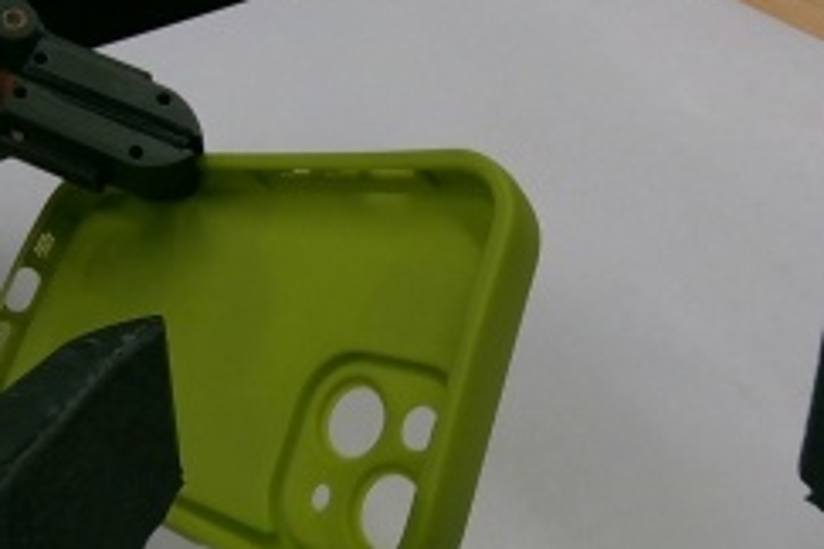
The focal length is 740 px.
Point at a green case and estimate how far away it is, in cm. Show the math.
Pixel: (330, 276)
Opposite edges: (176, 527), (359, 152)
Span in pixels = sqrt((359 - 176)**2 + (527 - 152)**2) = 417 px
Real span ~ 7.8 cm
Distance = focal length * real span / span in pixels = 740 * 7.8 / 417 = 13.8 cm
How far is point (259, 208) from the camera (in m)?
0.162
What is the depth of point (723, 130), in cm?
38.0
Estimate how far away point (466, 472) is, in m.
0.112
